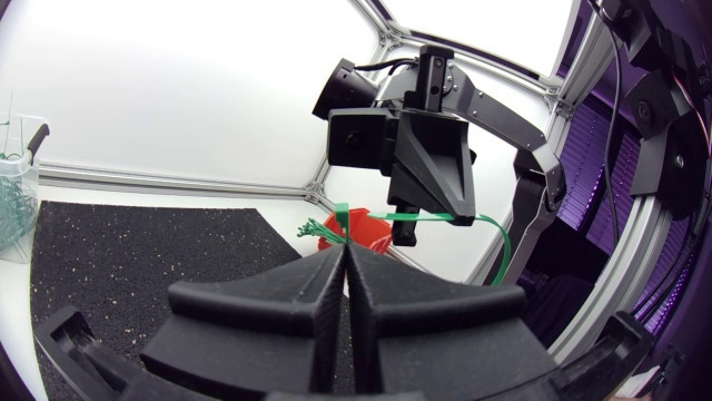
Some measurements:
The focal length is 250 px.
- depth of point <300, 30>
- 65.2 cm
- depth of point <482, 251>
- 71.9 cm
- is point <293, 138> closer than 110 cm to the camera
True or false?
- true
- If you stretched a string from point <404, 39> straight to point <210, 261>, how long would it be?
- 98.2 cm
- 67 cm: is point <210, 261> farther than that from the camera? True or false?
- false
